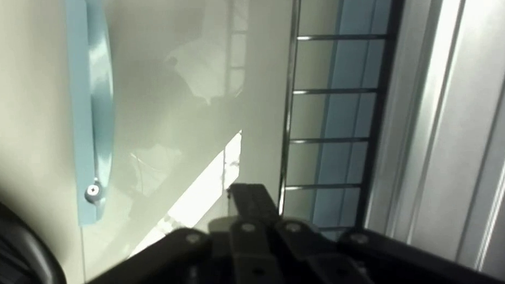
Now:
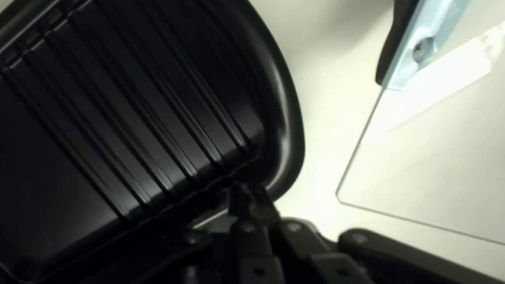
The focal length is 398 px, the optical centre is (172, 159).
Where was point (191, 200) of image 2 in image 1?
out of view
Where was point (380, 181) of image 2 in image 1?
hidden
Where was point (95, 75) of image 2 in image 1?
out of view
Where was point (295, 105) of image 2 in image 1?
[23, 259]
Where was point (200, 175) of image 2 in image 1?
out of view
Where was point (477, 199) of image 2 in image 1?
hidden
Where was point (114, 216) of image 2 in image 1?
out of view
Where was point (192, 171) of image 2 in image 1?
out of view
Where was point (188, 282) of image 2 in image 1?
on the gripper
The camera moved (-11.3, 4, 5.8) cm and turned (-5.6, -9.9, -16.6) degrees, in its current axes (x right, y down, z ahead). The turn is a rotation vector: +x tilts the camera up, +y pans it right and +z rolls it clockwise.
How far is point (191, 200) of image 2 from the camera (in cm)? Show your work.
Same point in image 1: out of view, so can't triangulate
Depth by eye ≈ 23.9 cm
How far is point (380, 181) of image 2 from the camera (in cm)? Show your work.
Same point in image 1: hidden, so can't triangulate
Depth by eye ≈ 23.0 cm
